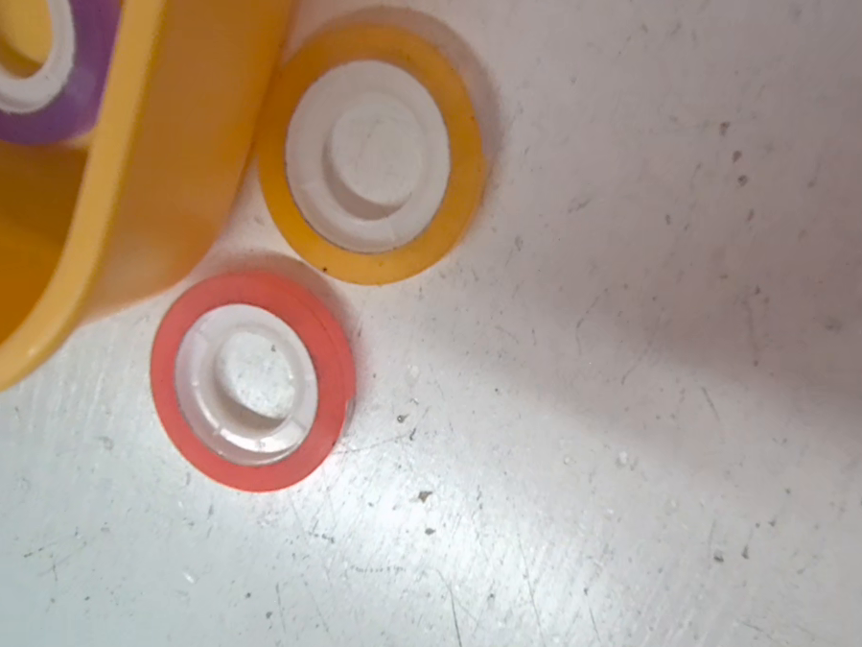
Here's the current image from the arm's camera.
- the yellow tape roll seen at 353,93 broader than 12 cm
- nope
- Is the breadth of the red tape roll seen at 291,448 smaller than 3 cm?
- nope
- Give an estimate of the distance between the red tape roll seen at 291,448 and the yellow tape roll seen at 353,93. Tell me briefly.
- roughly 8.3 cm
